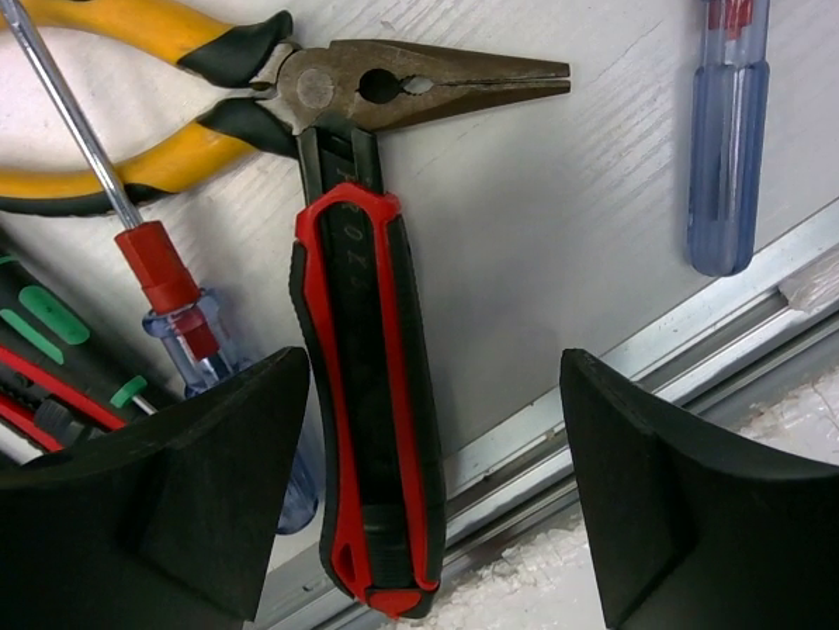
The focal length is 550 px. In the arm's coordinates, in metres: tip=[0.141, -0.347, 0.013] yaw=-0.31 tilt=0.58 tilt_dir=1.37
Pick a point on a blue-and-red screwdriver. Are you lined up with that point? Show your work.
Blue-and-red screwdriver: at (732, 75)
Spot straight below the gripper: (431, 360)
Gap right in the picture: about 0.069 m
Gap up in the picture: about 0.072 m
Picture right, in the arm's axes = (cos(yaw), sin(yaw)) = (cos(-0.31), sin(-0.31)) = (0.952, -0.305)
Picture up, in the arm's axes = (-sin(yaw), cos(yaw)) = (0.305, 0.952)
Move = gap right * picture right + gap up * picture up = 0.069 * (0.952, -0.305) + 0.072 * (0.305, 0.952) = (0.088, 0.047) m
New position = tip + move = (0.141, -0.347) + (0.088, 0.047) = (0.229, -0.300) m
Distance to move = sqrt(0.088^2 + 0.047^2) = 0.100 m
Lined up (within 0.02 m)? 0.100 >= 0.02, so no
